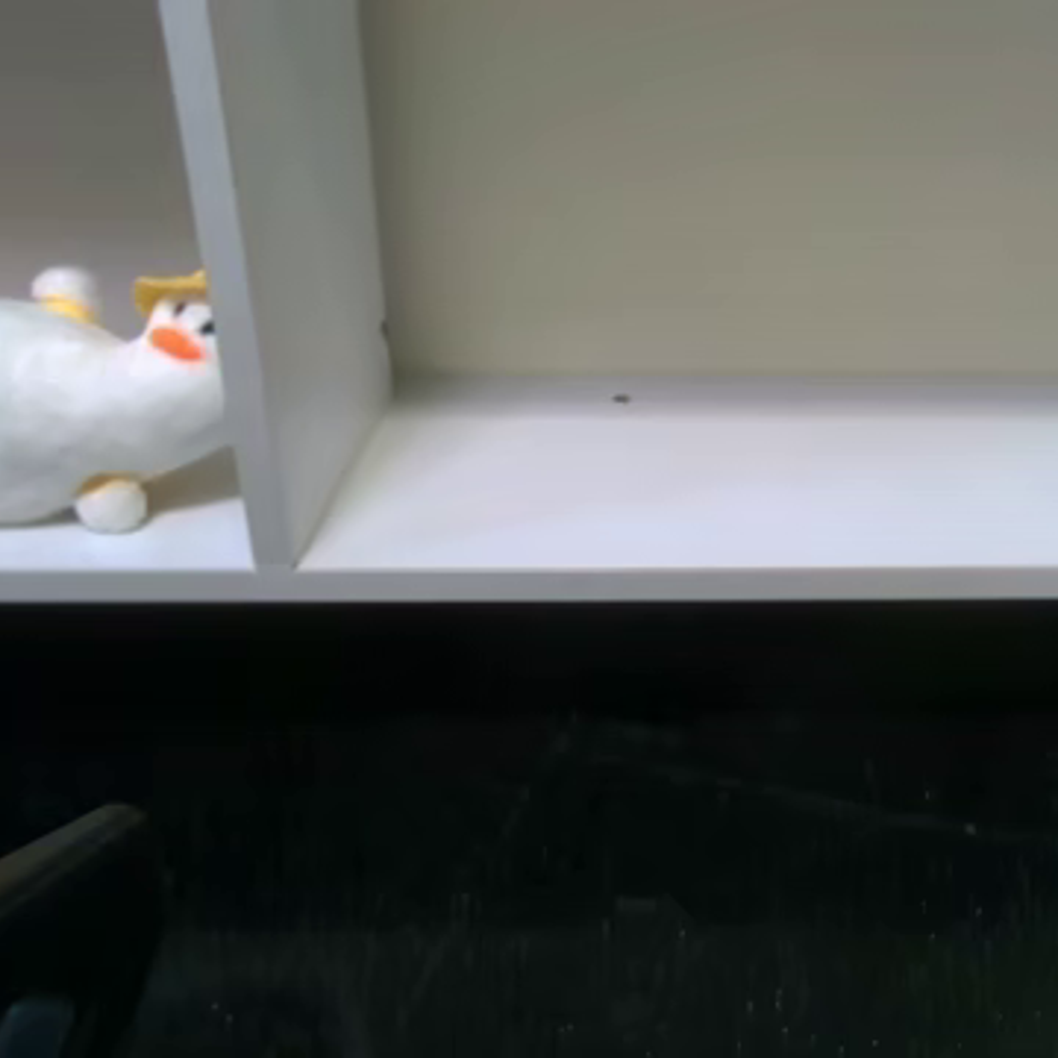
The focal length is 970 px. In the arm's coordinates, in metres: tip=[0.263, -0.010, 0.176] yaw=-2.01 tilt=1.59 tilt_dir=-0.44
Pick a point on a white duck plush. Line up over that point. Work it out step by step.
White duck plush: at (51, 409)
Spot straight below the gripper: below the image
Offset right in the image ≈ -0.190 m
Offset up in the image ≈ 0.220 m
Image right, in the arm's axes = (cos(yaw), sin(yaw)) = (cos(-2.01), sin(-2.01)) = (-0.425, -0.905)
Image up, in the arm's axes = (-sin(yaw), cos(yaw)) = (0.905, -0.425)
Move = offset right * image right + offset up * image up = -0.190 * (-0.425, -0.905) + 0.220 * (0.905, -0.425) = (0.280, 0.078) m
Target = tip + move = (0.263, -0.010) + (0.280, 0.078) = (0.543, 0.068) m
Distance to move = sqrt(0.280^2 + 0.078^2) = 0.291 m
Lined up before moving (within 0.02 m)? 0.291 >= 0.02, so no
